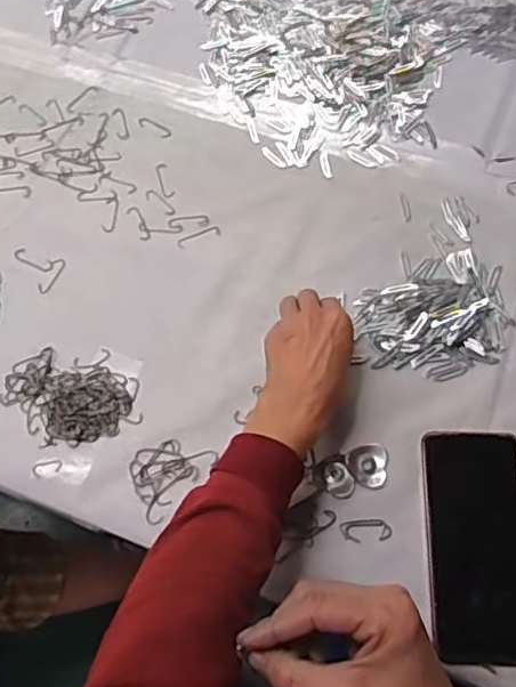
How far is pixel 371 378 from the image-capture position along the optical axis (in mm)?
558

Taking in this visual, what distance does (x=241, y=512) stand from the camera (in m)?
0.410

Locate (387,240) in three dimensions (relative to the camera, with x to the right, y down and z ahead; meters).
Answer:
(0.125, -0.100, 0.620)

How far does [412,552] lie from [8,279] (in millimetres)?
444

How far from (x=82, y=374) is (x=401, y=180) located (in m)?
0.359

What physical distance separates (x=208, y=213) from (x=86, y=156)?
15.5cm

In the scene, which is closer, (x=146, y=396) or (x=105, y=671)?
(x=105, y=671)

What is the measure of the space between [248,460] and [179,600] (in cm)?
11.1

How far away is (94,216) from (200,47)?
24.8 centimetres

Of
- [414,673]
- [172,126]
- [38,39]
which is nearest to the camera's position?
[414,673]

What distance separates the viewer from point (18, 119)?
72.0 centimetres

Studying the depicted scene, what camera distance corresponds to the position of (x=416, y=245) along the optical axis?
2.018 ft

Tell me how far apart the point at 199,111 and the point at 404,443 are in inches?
16.41

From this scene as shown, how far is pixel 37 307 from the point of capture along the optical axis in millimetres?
621

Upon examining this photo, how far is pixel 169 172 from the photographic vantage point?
675 mm

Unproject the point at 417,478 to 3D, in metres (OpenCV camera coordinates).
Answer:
(0.127, 0.108, 0.516)

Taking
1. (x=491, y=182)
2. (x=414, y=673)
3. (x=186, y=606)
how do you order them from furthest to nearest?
1. (x=491, y=182)
2. (x=186, y=606)
3. (x=414, y=673)

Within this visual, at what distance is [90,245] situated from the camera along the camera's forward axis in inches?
25.39

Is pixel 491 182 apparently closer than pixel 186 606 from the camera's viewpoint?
No

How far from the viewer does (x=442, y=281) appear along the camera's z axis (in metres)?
0.587

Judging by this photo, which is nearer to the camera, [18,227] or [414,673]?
[414,673]

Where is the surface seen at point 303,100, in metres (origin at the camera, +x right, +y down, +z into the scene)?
(0.049, -0.264, 0.698)

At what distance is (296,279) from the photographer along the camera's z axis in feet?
1.977
